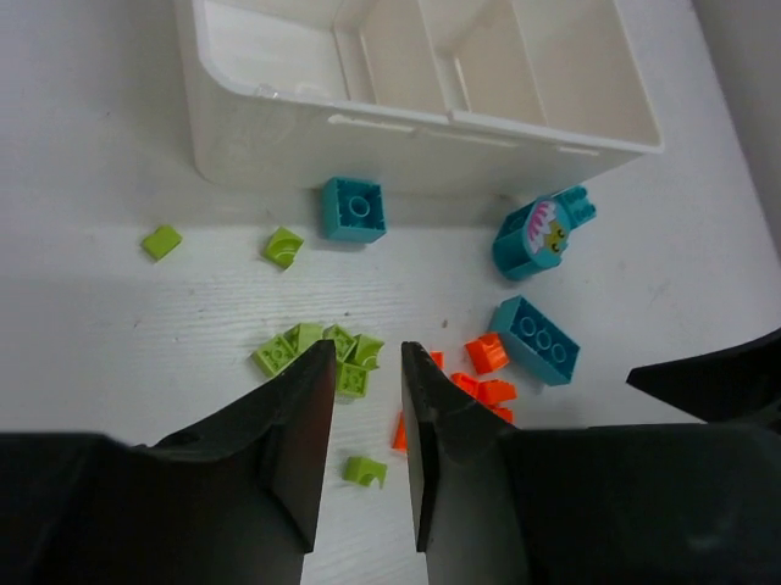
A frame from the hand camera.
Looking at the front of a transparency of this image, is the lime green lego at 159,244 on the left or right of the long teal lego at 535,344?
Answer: Left
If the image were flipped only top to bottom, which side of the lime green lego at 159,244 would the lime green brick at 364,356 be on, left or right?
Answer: Right
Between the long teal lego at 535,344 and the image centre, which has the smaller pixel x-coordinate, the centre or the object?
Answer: The centre
